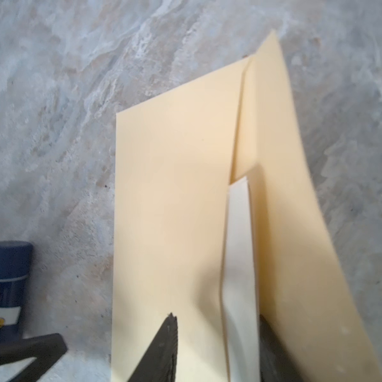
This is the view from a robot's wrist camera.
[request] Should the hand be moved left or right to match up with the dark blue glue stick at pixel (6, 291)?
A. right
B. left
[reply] B
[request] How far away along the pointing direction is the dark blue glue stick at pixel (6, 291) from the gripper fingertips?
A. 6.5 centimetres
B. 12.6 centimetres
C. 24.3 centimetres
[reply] A
